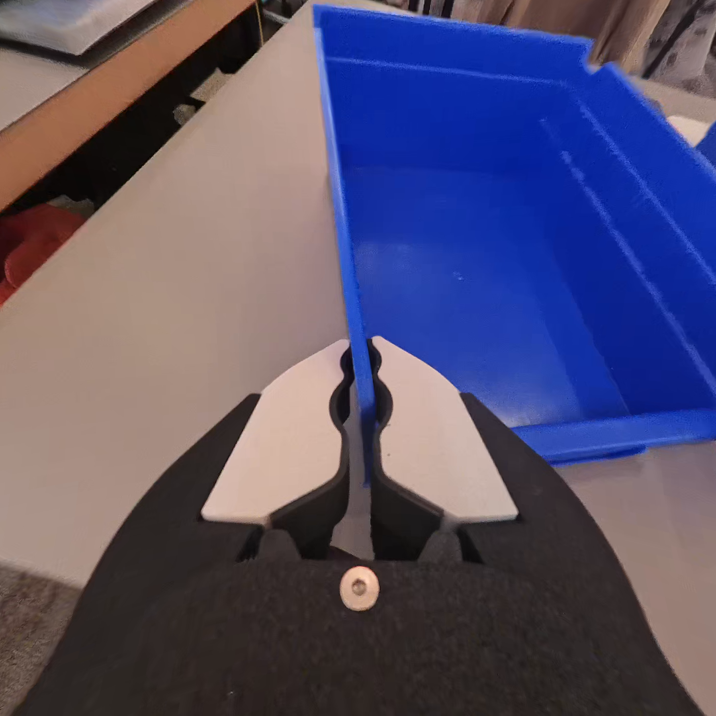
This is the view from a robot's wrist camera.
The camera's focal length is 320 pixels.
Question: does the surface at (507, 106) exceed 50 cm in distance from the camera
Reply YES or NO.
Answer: NO

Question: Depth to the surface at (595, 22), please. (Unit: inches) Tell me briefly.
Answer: In this image, the depth of the surface at (595, 22) is roughly 49.3 in.

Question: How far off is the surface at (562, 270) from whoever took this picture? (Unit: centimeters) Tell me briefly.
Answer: The surface at (562, 270) has a depth from the camera of 26.6 cm.

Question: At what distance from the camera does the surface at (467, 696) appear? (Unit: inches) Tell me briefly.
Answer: Looking through the camera, the surface at (467, 696) is about 1.5 in away.

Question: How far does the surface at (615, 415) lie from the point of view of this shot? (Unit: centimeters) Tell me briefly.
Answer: In this image, the depth of the surface at (615, 415) is roughly 21.2 cm.

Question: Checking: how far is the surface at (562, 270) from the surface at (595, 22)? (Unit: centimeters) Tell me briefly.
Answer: From the surface at (562, 270) to the surface at (595, 22) it is 174.0 cm.

